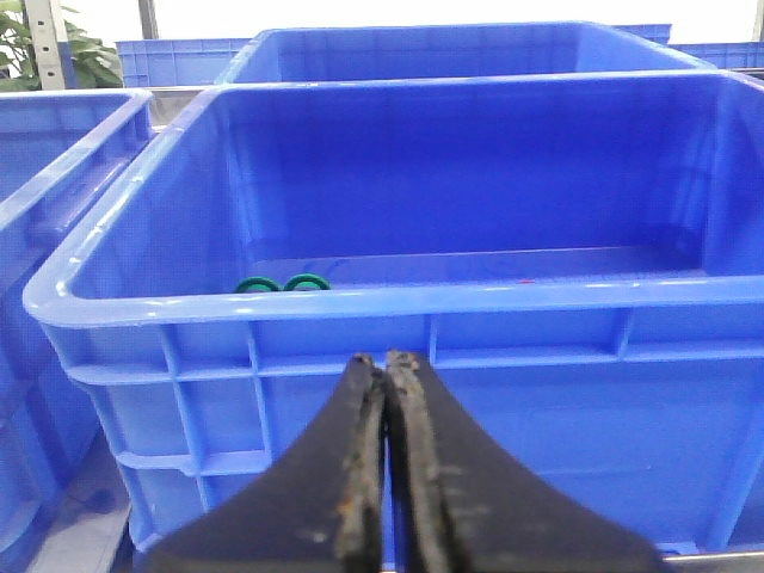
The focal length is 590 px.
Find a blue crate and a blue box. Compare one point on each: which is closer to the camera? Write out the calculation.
Blue crate: at (322, 54), depth ≈ 75.4 cm
Blue box: at (550, 233), depth ≈ 53.8 cm
Comparison: 53.8 < 75.4
Closer to the camera: blue box
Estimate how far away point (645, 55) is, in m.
0.592
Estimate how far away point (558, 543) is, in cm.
5.5
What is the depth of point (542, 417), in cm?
23.3
